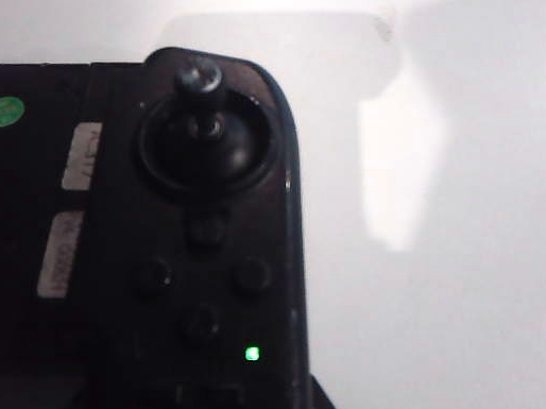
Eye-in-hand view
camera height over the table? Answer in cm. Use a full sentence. The camera is 12.5 centimeters above the table.
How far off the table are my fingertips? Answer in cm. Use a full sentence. To bring its tips level with the table, the hand must descend 2.3 centimeters.
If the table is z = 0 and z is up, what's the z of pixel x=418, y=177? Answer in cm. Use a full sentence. Measured up from the table, pixel x=418, y=177 is at 0.0 centimeters.
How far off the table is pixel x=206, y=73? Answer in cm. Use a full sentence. Relative to the table, the height of pixel x=206, y=73 is 5.8 centimeters.
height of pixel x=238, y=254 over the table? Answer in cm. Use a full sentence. Relative to the table, the height of pixel x=238, y=254 is 4.1 centimeters.
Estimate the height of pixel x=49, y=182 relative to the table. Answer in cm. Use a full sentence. Pixel x=49, y=182 is 2.9 centimeters above the table.
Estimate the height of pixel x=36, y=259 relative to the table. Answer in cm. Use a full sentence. Measured up from the table, pixel x=36, y=259 is at 3.0 centimeters.
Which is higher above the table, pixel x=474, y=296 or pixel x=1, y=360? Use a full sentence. Of pixel x=474, y=296 and pixel x=1, y=360, pixel x=1, y=360 is higher.
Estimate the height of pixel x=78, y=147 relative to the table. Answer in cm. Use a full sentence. Pixel x=78, y=147 is 2.9 centimeters above the table.
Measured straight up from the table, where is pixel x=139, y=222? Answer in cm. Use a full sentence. Relative to the table, the height of pixel x=139, y=222 is 3.9 centimeters.
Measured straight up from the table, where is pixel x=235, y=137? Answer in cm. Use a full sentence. Measured up from the table, pixel x=235, y=137 is at 4.2 centimeters.
